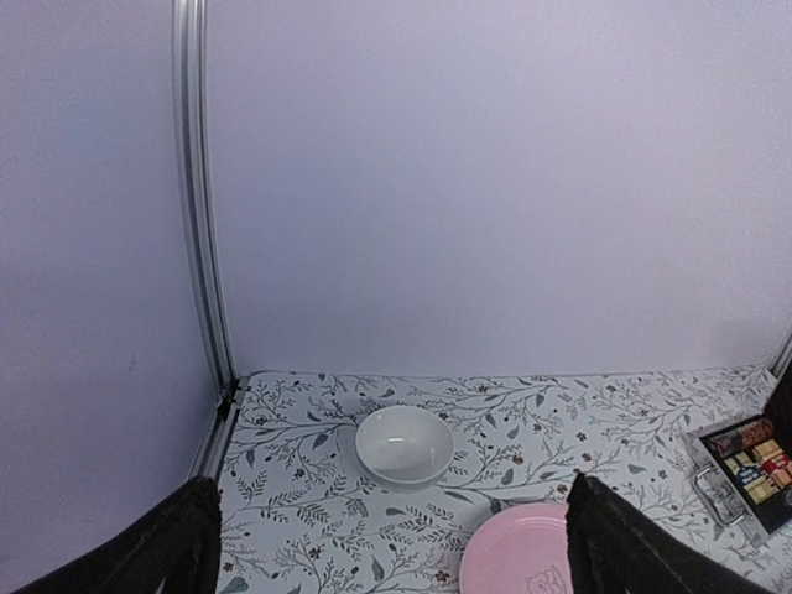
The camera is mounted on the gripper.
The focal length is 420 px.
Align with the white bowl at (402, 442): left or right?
right
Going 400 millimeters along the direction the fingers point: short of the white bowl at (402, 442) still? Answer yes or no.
no
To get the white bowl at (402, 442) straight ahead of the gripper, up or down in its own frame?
down
